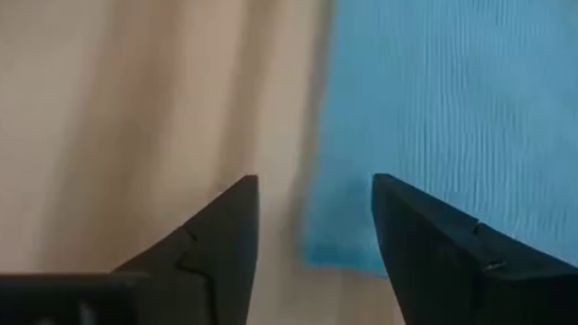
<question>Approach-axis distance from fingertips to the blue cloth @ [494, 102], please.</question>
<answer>Around 5 centimetres forward.</answer>
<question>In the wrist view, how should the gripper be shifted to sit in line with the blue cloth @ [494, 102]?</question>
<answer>Move 7 centimetres right and 1 centimetre up to align with the blue cloth @ [494, 102].</answer>
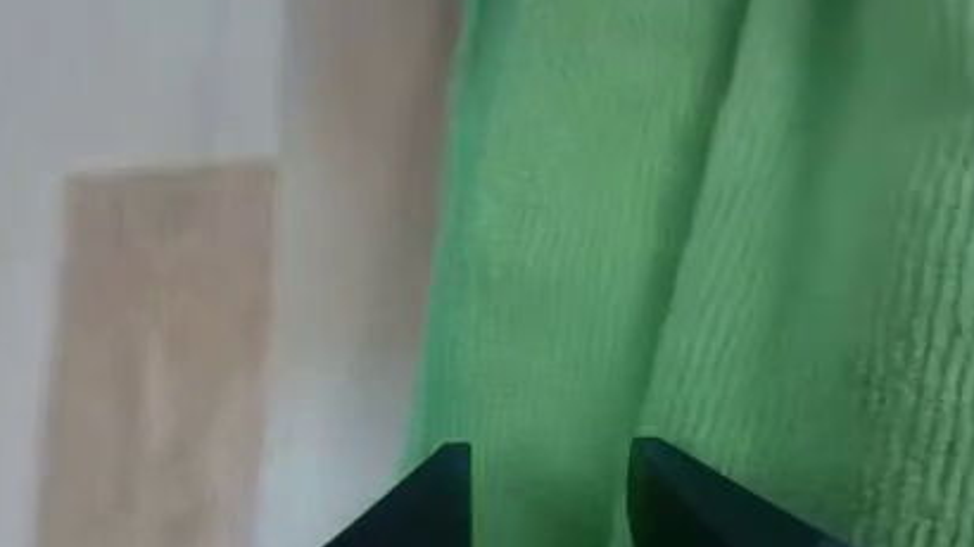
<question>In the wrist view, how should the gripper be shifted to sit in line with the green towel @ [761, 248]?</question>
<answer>Move 3 centimetres right and 3 centimetres up to align with the green towel @ [761, 248].</answer>
